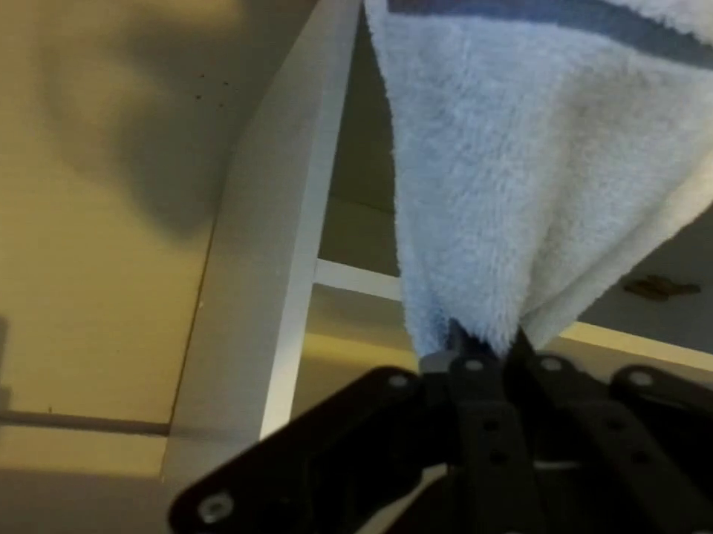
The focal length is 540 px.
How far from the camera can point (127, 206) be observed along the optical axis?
0.64 meters

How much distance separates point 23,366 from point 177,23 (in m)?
0.44

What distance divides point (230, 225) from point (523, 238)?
0.44 metres

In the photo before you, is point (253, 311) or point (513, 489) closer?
point (513, 489)

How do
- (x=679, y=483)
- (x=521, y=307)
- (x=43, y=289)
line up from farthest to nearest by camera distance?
(x=43, y=289), (x=521, y=307), (x=679, y=483)

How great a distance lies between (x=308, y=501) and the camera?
0.294 feet

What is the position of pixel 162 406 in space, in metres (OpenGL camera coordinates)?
(-0.217, -0.157, -0.624)

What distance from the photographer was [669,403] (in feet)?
0.35

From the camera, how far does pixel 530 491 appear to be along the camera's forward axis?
7.8cm

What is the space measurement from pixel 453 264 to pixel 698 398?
0.06m

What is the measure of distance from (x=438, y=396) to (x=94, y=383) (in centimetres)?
57.8

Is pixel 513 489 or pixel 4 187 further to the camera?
pixel 4 187

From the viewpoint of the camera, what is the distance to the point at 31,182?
0.62m

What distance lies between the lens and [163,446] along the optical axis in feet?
2.02

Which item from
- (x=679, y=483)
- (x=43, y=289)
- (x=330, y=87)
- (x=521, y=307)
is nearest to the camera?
(x=679, y=483)

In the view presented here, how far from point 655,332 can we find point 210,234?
0.79 meters

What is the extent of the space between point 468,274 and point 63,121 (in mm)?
640

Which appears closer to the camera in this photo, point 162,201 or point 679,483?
point 679,483

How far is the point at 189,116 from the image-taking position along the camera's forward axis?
2.237 feet

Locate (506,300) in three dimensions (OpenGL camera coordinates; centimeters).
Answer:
(3.9, -0.9, -13.9)

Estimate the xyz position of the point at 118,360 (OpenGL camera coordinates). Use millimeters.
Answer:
(-262, -103, -618)

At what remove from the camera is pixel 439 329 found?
0.501 feet

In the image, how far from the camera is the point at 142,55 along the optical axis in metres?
0.68
